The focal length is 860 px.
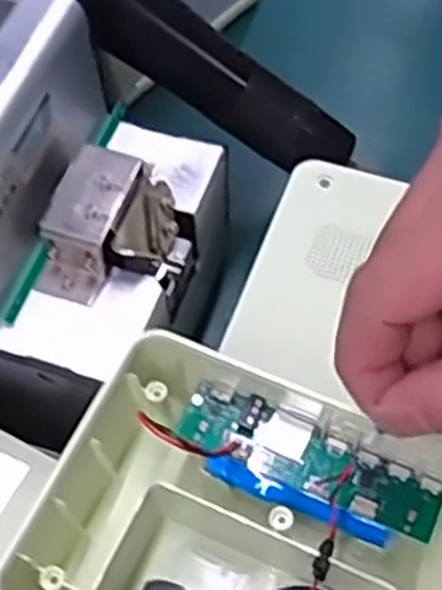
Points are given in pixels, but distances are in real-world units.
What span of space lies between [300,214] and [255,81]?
0.221 ft

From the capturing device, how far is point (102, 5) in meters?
0.371

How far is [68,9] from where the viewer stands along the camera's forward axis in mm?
328

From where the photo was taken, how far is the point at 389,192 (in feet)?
1.270

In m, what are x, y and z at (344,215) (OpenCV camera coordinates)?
(0.055, -0.035, 0.381)

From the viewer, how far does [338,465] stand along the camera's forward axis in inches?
11.44

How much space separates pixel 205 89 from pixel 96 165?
0.084 meters

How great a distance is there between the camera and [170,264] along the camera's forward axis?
1.145ft

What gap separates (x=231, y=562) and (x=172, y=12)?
239 millimetres

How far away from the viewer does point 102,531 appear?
30.8 cm

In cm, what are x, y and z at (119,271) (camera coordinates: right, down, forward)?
(-4.0, -0.9, 34.0)

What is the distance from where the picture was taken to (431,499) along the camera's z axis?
0.284m

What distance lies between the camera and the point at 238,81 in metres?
0.396

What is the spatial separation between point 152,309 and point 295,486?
3.57 inches

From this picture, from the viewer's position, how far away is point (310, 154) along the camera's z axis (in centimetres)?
40.3

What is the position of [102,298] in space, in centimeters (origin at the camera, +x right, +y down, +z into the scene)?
(-4.7, 0.1, 33.9)
